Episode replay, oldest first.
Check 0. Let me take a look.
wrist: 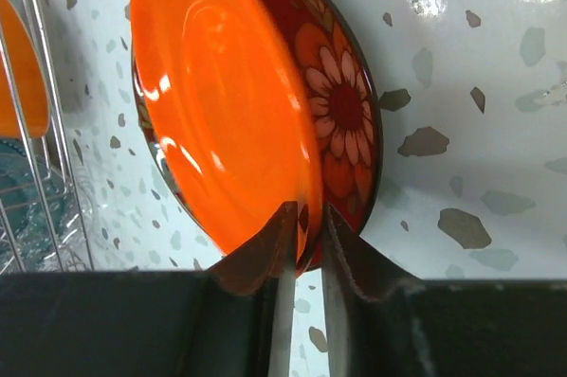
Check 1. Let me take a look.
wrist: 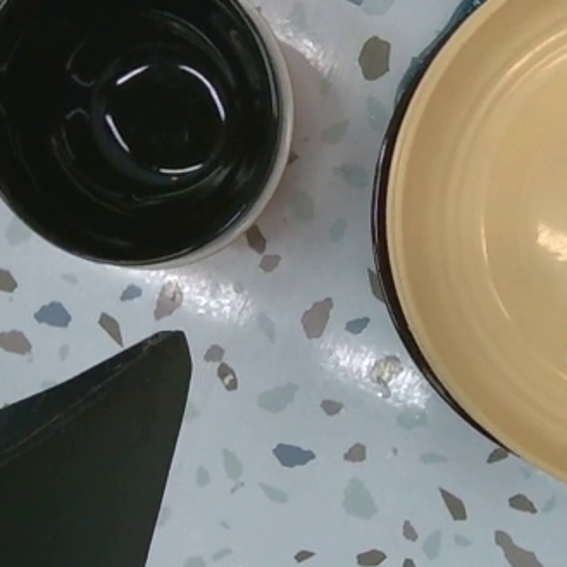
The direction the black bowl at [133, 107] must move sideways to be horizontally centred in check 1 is right.
